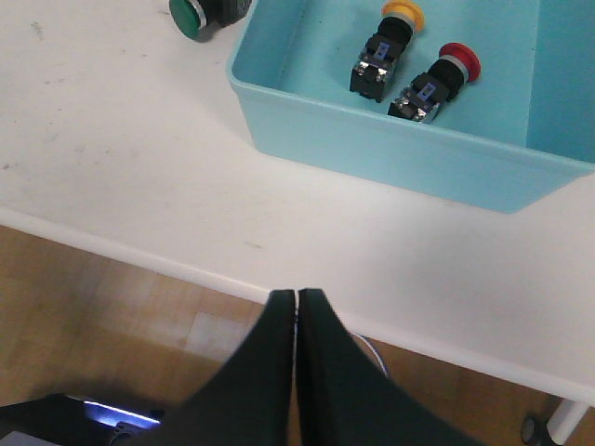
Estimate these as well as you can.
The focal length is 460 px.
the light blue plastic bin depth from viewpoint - 39 cm
